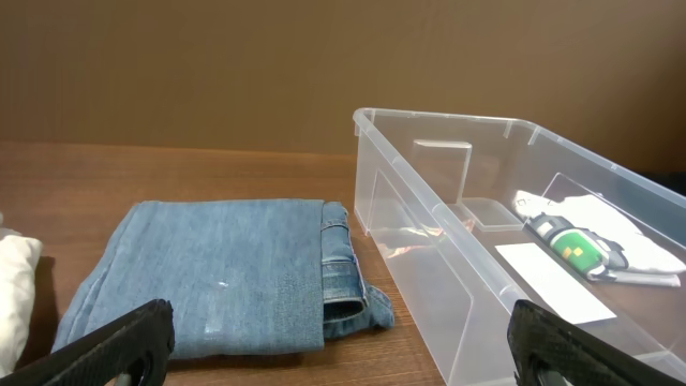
[request] Euclidean distance, fingertips → the white garment seen at (19, 248), in millimeters? Reply in plain English.
[reply] The white garment seen at (19, 248) is 344 millimetres away.
[request] How big is the sideways gap from the hand to the container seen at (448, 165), and which way, in millimeters? Reply in plain English.
[reply] Approximately 148 millimetres right.
[request] Tool tip moves 300 millimetres along its heading. Still short of the container afterwards?
[reply] yes
